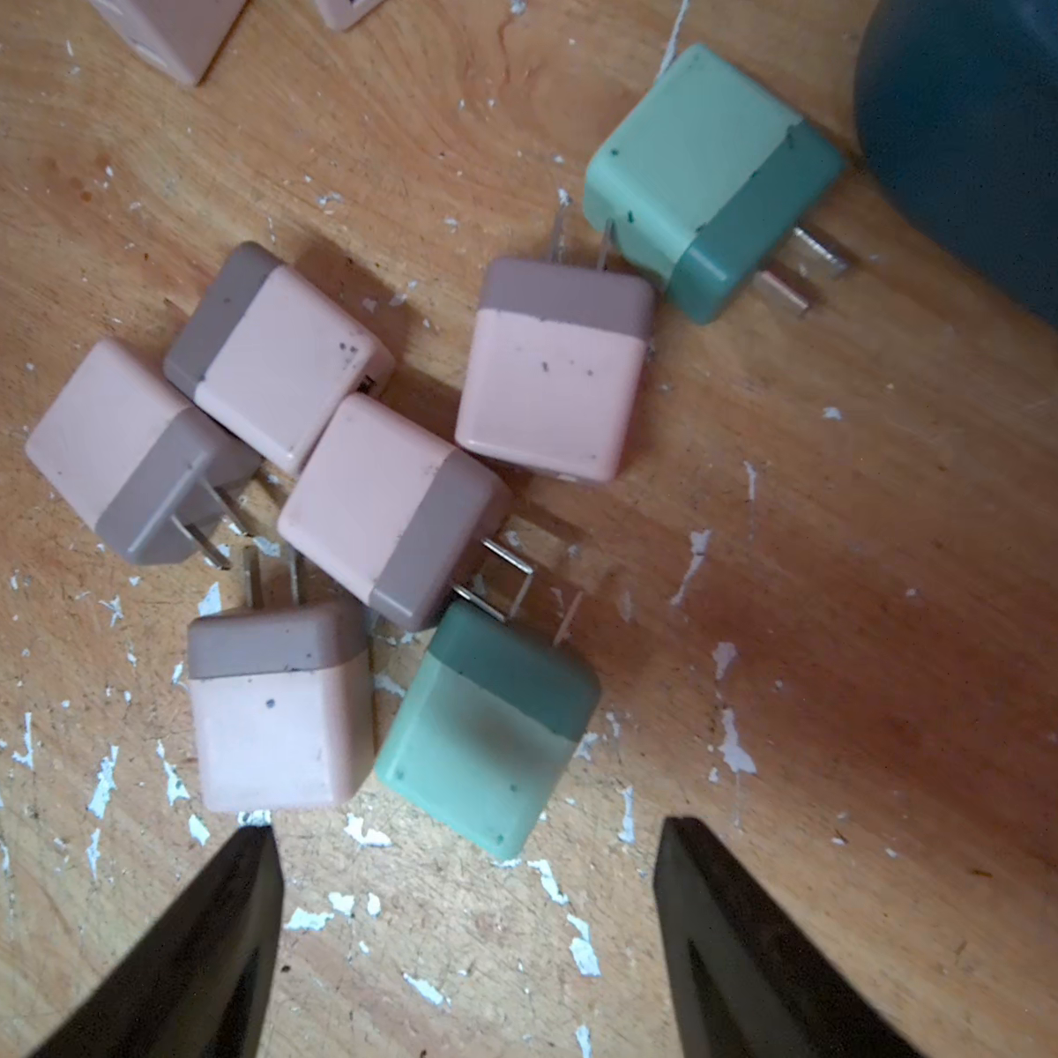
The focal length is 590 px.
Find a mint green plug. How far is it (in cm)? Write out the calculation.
Location: (706, 178)
Opposite edges: (628, 114), (777, 244)
Span in pixels = √((777 − 628)² + (244 − 114)²) = 198 px
True span ≈ 4.6 cm
Distance from the camera = focal length × true span ÷ span in pixels = 590 × 4.6 ÷ 198 = 13.7 cm
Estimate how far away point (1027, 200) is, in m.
0.119
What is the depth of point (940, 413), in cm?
15.3
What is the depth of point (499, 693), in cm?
14.2
